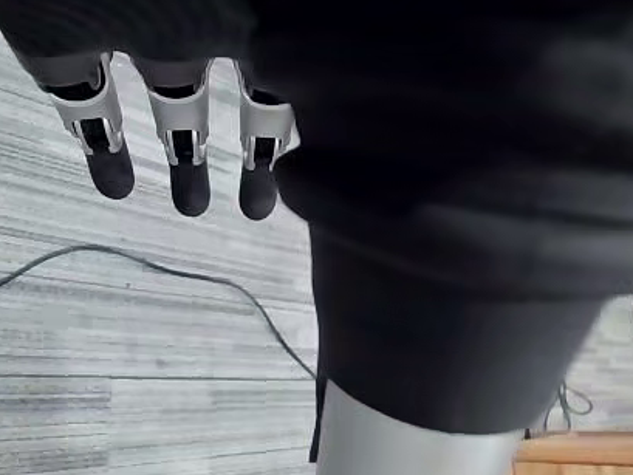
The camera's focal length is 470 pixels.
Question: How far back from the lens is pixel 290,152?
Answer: 7.0 centimeters

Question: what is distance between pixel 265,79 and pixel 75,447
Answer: 61.4 centimeters

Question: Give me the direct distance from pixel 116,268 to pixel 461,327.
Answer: 63.7 centimeters

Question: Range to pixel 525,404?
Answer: 7.5 centimeters

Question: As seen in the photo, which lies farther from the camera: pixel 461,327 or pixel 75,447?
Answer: Pixel 75,447

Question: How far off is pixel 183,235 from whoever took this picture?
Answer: 71.4 centimeters

